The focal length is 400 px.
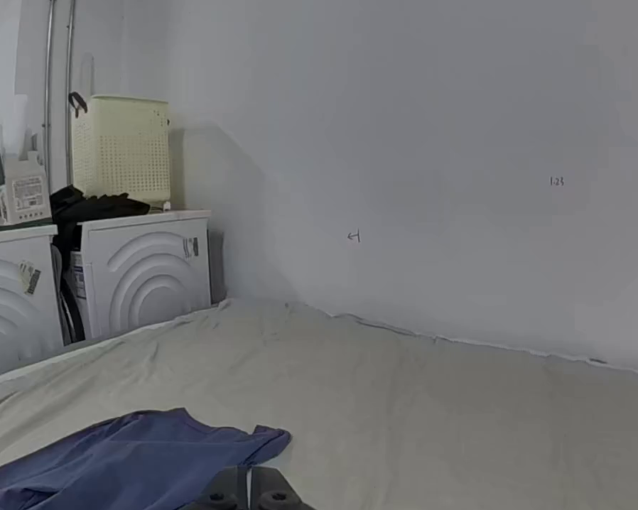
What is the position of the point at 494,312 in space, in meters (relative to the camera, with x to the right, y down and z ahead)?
(0.527, 0.160, 1.130)

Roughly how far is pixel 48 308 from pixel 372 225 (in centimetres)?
106.1

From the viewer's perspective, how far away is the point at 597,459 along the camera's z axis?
496 millimetres

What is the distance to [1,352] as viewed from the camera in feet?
2.86

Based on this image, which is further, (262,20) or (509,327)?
(262,20)

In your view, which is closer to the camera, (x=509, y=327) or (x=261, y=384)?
(x=261, y=384)

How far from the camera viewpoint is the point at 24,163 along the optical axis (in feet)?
3.14

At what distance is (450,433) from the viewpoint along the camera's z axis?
60.9 cm

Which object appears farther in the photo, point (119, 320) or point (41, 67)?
point (41, 67)

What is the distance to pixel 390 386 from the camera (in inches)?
30.88

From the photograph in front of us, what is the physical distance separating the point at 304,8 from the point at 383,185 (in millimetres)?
743

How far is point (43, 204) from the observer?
3.365 feet

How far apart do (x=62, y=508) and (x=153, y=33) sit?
7.206ft

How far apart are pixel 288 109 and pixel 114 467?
1330mm

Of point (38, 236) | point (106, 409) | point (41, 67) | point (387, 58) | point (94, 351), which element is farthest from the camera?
point (41, 67)

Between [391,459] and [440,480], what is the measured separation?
82 millimetres

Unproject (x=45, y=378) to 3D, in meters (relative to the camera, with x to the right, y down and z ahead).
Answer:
(-0.605, 0.268, 0.728)

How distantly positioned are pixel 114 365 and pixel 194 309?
27.93 inches

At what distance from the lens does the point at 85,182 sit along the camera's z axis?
1439 mm

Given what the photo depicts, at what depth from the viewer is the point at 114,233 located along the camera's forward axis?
1.20m

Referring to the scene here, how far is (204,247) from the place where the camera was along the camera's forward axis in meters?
1.57

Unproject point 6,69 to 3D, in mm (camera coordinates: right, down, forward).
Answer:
(-1638, -1078, 1602)

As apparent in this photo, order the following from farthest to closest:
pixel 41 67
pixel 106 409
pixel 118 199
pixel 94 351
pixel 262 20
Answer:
pixel 41 67 → pixel 262 20 → pixel 118 199 → pixel 94 351 → pixel 106 409
